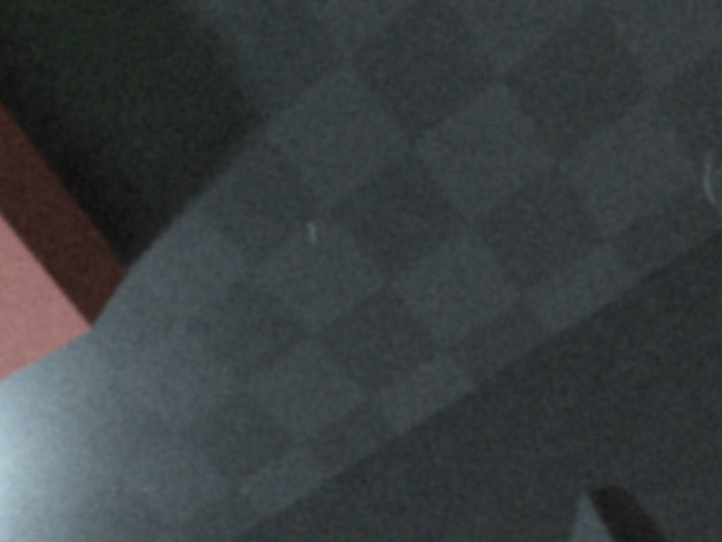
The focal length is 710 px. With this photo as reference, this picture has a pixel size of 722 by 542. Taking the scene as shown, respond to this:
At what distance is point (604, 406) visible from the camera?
44.4 cm

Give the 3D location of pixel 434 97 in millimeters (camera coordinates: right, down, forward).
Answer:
(17, -40, 169)

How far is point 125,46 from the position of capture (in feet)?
0.527

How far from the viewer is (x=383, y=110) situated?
16.9cm

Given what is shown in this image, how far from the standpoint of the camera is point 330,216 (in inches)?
7.01

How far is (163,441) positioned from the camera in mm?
200

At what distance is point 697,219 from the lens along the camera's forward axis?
183 mm

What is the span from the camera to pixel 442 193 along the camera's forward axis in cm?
17.7

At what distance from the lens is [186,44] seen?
0.161 metres

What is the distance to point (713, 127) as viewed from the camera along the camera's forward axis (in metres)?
0.175
